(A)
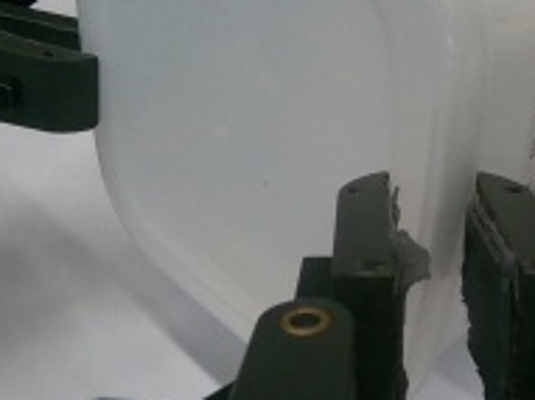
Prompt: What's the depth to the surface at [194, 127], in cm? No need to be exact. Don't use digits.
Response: Seventeen centimetres

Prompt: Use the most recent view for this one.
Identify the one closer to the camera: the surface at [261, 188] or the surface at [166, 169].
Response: The surface at [261, 188]

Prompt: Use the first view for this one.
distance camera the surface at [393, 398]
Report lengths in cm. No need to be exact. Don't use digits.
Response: Seven centimetres

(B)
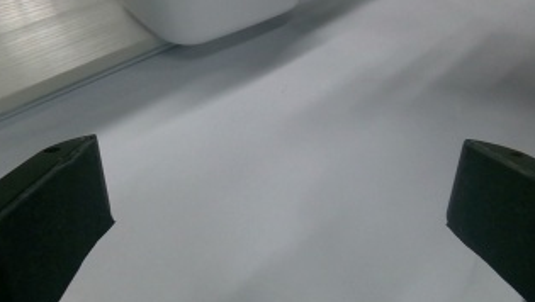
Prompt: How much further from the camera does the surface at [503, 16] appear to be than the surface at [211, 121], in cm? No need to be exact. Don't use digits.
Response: Ten centimetres

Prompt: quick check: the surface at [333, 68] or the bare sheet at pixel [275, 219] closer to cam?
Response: The bare sheet at pixel [275, 219]

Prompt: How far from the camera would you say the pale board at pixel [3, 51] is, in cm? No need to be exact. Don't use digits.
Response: Twenty-three centimetres

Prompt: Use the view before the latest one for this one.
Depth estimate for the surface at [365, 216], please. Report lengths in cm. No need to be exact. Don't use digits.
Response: Nine centimetres

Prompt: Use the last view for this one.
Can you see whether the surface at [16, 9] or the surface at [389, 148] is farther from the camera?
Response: The surface at [16, 9]

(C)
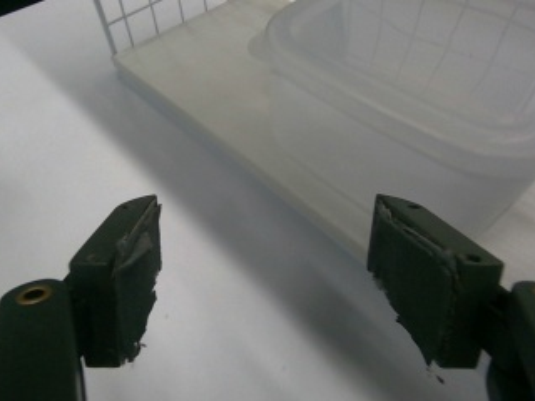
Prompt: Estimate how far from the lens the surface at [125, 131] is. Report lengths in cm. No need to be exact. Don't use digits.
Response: Twenty-four centimetres

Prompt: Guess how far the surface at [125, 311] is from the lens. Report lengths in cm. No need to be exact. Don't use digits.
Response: Seven centimetres

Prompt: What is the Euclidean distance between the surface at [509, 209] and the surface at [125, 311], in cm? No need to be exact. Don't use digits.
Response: Eighteen centimetres

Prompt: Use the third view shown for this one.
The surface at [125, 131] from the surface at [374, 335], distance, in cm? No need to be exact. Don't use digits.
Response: Nineteen centimetres

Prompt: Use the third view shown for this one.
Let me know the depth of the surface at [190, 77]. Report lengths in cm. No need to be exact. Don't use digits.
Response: Twenty-five centimetres

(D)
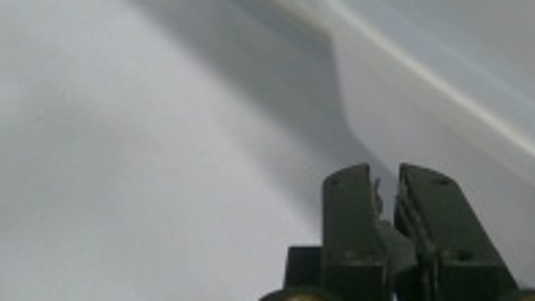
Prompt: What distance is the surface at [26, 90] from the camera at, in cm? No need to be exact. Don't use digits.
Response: Thirty centimetres

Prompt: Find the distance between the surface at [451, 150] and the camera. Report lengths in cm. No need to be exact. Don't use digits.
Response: Seventeen centimetres

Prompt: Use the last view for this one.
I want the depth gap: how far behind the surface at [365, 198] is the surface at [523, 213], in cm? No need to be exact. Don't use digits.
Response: Six centimetres

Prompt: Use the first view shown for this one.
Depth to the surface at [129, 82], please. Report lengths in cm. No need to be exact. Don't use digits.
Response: Eighteen centimetres

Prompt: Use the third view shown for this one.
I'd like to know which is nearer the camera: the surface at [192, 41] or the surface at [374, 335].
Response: The surface at [374, 335]

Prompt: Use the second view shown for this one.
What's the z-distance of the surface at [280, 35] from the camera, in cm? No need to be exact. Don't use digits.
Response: Twenty-eight centimetres

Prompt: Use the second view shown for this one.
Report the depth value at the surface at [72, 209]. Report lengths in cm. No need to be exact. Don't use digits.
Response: Eight centimetres

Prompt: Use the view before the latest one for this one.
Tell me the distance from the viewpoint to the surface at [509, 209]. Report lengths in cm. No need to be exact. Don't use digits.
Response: Eighteen centimetres

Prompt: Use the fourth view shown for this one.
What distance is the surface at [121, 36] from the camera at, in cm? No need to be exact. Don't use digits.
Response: Thirty-one centimetres

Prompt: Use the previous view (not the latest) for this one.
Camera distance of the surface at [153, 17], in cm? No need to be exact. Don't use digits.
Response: Thirty-one centimetres

